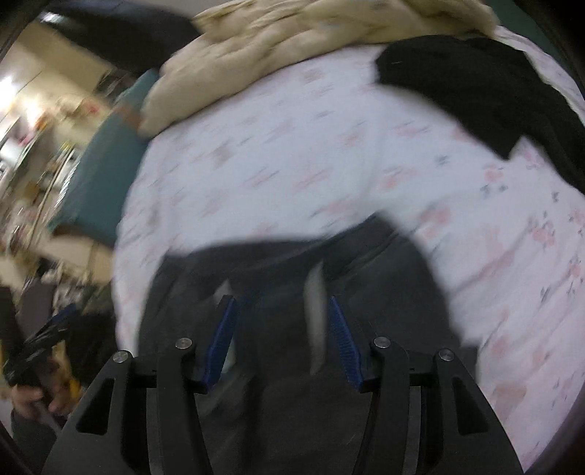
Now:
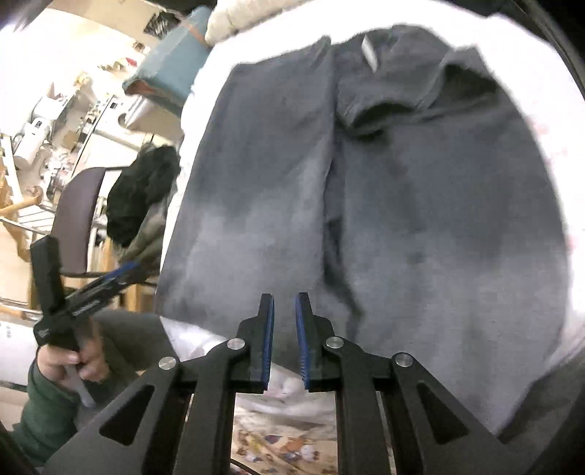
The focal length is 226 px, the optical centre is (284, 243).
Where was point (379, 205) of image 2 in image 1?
out of view
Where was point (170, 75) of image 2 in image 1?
[98, 203]
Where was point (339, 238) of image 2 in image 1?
out of view
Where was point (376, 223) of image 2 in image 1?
out of view
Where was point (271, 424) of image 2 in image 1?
out of view
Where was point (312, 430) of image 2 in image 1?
out of view
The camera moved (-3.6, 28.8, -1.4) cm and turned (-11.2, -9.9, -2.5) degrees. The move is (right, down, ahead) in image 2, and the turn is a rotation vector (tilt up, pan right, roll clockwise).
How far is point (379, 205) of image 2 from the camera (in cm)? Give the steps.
In image 1: out of view, so can't triangulate
Depth by eye ≈ 17.9 cm
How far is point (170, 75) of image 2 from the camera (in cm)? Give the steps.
In image 1: (98, 203)
Lens distortion: too large to triangulate
Depth by eye ≈ 45.4 cm
